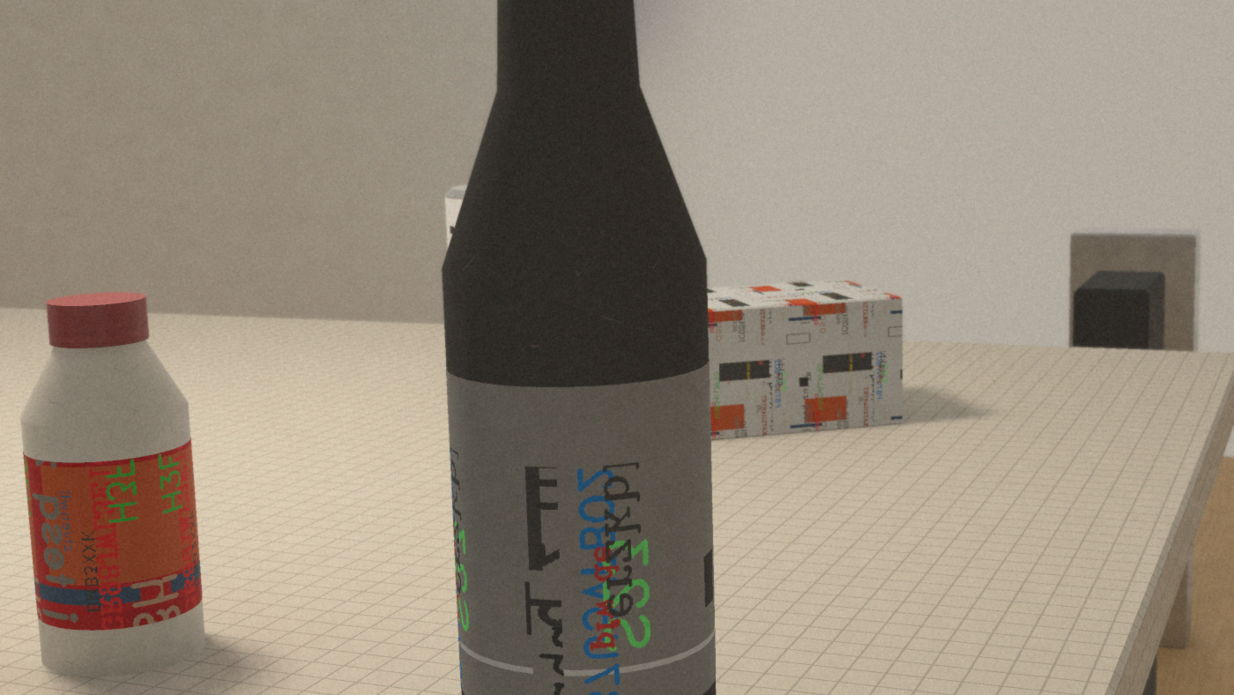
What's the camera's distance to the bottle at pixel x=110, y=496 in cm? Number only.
53.1
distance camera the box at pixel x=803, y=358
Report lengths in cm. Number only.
84.5
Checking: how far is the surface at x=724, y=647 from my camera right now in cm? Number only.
54.9
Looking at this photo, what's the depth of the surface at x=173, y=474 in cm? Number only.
54.4
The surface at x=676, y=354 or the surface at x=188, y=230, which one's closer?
surface at x=676, y=354
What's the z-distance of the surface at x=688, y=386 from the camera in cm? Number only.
38.5
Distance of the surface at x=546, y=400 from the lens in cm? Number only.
37.3
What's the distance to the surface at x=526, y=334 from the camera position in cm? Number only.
37.2
